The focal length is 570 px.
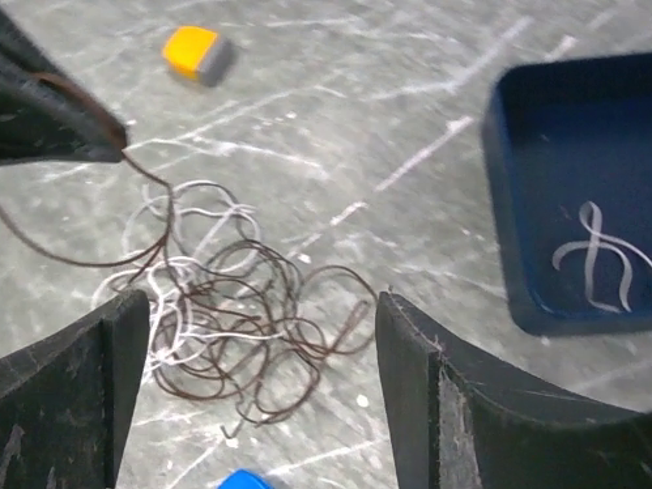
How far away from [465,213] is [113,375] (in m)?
0.358

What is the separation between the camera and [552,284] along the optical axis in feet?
1.341

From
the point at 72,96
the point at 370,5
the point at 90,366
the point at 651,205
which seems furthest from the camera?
the point at 370,5

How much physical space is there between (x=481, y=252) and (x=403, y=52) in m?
0.189

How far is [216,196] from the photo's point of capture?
459mm

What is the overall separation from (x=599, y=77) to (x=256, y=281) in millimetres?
294

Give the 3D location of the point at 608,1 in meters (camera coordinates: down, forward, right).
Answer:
(-0.205, 0.489, 0.237)

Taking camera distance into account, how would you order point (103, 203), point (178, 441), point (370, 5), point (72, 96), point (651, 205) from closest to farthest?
1. point (72, 96)
2. point (178, 441)
3. point (651, 205)
4. point (103, 203)
5. point (370, 5)

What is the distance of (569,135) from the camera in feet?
1.471

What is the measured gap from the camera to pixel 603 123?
44.9 centimetres

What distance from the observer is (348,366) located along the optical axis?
40.4cm

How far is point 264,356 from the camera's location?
41.1 cm

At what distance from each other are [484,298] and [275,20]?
31.0 centimetres

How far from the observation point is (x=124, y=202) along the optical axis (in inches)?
18.33

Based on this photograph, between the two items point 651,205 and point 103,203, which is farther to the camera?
point 103,203

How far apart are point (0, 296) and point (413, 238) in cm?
33.6

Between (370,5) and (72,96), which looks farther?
(370,5)

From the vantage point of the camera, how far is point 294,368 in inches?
16.01

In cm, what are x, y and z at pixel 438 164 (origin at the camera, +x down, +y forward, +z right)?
(-6.3, 45.1, 8.7)

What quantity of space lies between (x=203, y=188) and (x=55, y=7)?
0.903 feet

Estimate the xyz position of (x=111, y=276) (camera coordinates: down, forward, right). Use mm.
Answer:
(26, 443, -172)

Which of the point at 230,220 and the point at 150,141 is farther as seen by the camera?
the point at 150,141

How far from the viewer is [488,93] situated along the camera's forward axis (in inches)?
18.50
